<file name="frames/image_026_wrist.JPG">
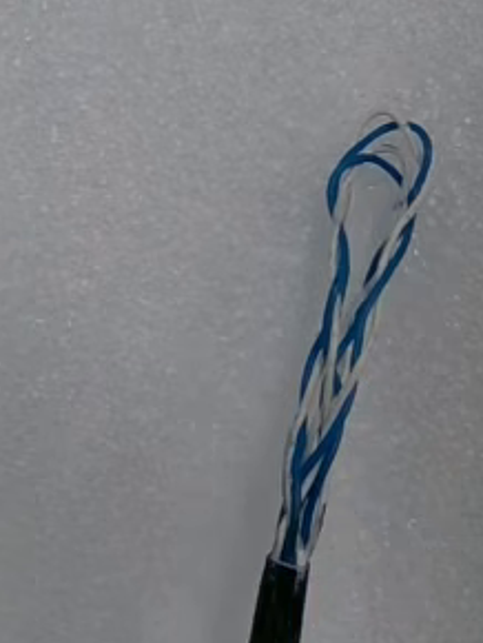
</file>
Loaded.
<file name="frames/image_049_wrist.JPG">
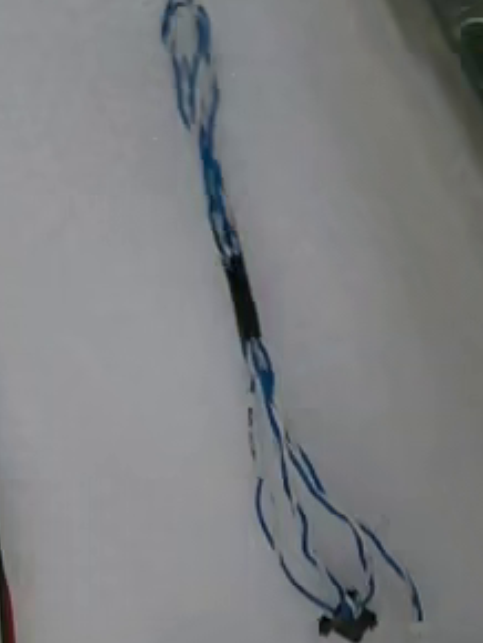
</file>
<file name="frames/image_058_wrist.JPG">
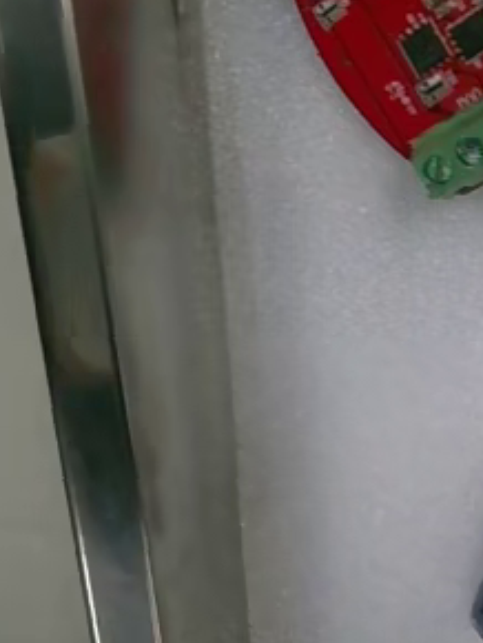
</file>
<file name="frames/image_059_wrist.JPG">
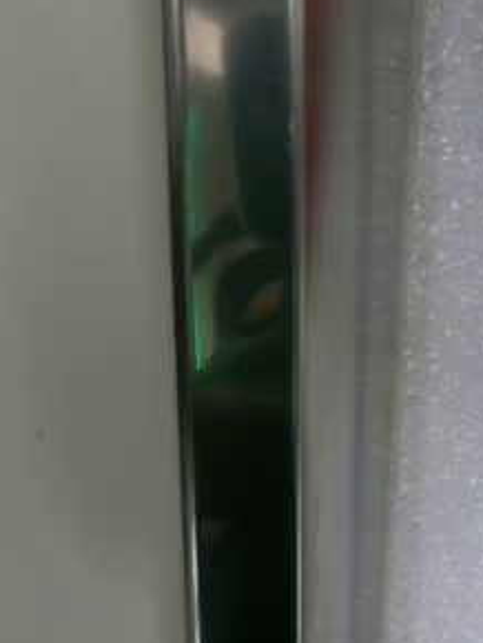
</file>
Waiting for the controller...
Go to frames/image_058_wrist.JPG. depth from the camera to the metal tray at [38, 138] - 113mm
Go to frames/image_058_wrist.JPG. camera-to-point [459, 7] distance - 119mm
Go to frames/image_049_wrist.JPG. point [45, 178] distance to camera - 201mm
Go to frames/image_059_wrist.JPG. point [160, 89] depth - 99mm
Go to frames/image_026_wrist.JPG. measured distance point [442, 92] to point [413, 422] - 47mm
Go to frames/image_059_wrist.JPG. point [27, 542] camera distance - 118mm
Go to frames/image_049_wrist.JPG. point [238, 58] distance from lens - 189mm
